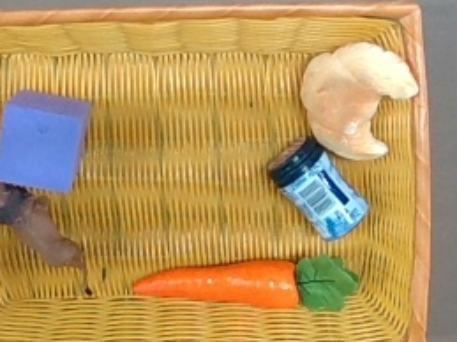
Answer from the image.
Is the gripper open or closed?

No gripper is clearly visible in the photo, so it isn't possible to tell whether it is open or closed.

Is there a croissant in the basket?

Yes, there is a croissant in the basket.

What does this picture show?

It shows a yellow woven basket seen from above, holding a purple block, a brown object with a dark end, an orange carrot with green leaves, a small blue-and-white container with a black lid, and a croissant.

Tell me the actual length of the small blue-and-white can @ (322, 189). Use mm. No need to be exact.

81 millimeters

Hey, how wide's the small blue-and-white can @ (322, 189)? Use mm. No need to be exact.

44 millimeters

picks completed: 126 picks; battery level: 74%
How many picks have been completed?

126 picks have been completed.

